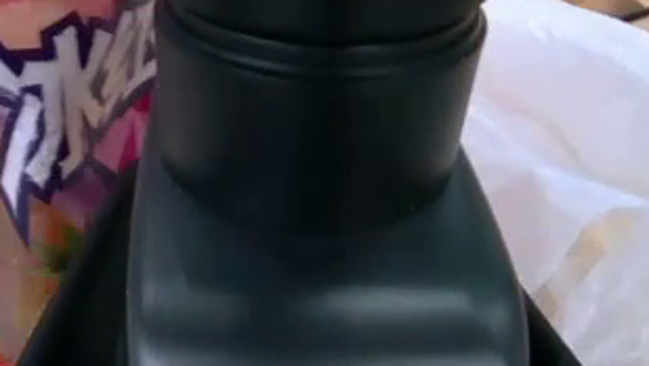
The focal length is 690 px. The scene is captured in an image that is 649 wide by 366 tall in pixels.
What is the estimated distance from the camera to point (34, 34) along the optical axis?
96 millimetres

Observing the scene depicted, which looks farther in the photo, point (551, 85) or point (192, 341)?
point (551, 85)

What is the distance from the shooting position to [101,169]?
0.12 metres

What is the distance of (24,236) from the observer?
0.12m

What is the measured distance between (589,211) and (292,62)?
5.14 inches

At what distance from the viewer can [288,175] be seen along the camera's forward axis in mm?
68

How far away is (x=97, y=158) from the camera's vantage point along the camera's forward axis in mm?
118

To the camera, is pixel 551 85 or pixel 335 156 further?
pixel 551 85

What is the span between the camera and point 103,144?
0.386 ft

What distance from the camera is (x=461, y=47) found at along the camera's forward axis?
0.07 metres

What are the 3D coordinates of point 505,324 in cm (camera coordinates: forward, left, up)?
(6.8, -1.7, -1.3)

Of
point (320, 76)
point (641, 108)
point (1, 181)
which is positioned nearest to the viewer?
point (320, 76)

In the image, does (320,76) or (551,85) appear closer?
(320,76)

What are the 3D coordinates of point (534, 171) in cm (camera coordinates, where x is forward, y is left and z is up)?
(18.3, -5.1, 0.3)

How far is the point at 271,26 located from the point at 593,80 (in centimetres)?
14.9

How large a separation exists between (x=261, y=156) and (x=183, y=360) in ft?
0.07

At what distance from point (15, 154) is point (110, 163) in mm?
19

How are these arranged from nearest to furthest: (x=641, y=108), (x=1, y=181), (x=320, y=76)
(x=320, y=76)
(x=1, y=181)
(x=641, y=108)

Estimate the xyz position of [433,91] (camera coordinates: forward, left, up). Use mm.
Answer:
(67, -10, 8)

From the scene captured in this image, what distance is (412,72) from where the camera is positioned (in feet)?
0.21

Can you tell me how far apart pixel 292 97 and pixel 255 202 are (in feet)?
0.04

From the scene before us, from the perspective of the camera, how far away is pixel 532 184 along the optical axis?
182mm
